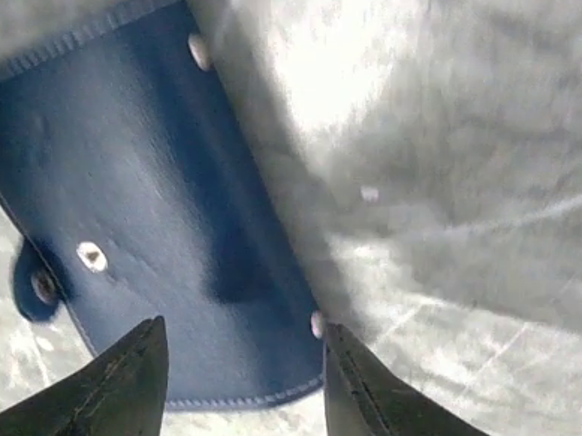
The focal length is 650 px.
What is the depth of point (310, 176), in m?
0.157
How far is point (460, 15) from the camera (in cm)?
12.0
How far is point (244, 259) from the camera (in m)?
0.162
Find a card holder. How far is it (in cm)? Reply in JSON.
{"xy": [95, 122], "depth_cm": 15.4}
